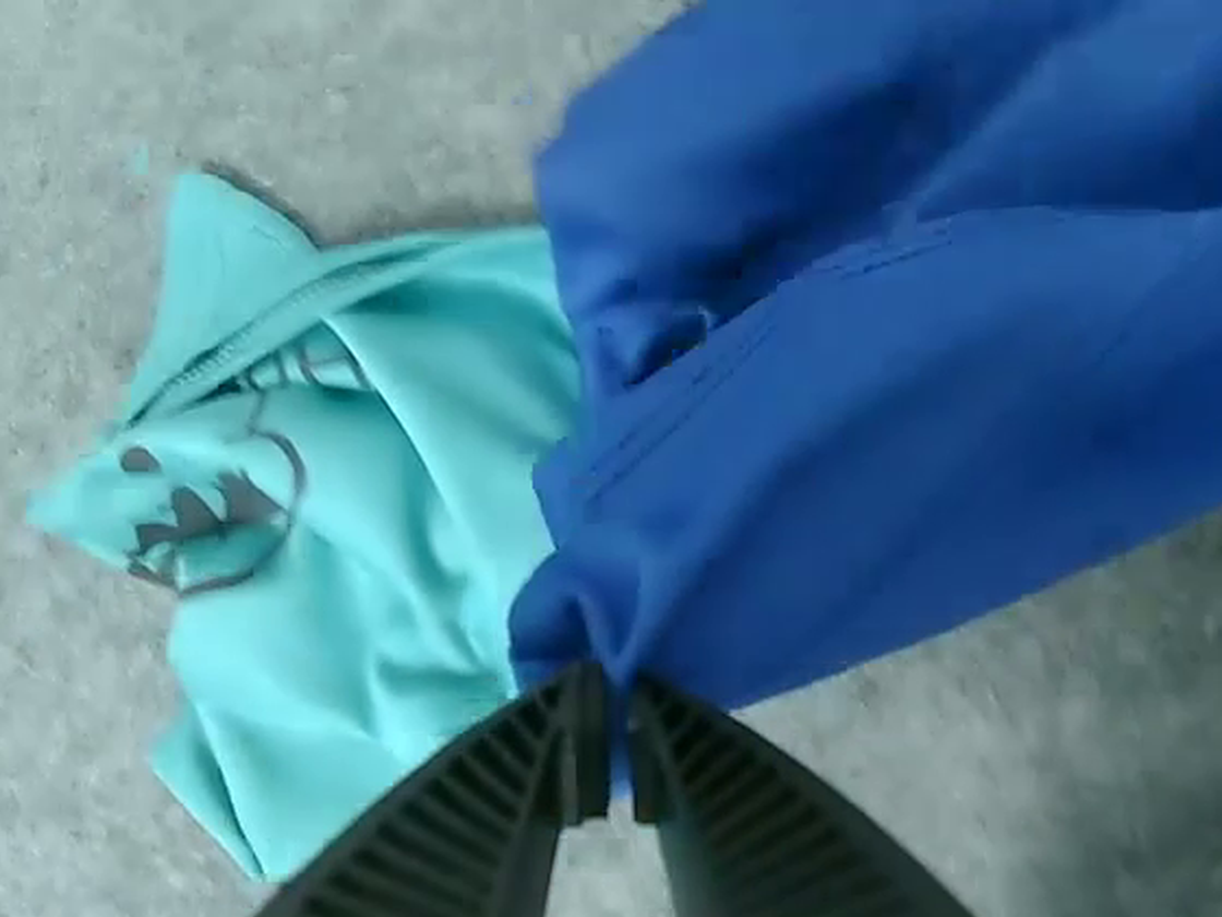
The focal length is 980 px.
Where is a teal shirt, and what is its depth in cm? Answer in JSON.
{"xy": [330, 435], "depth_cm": 24.5}
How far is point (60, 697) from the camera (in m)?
0.327
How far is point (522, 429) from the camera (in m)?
0.249
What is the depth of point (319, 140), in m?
0.294
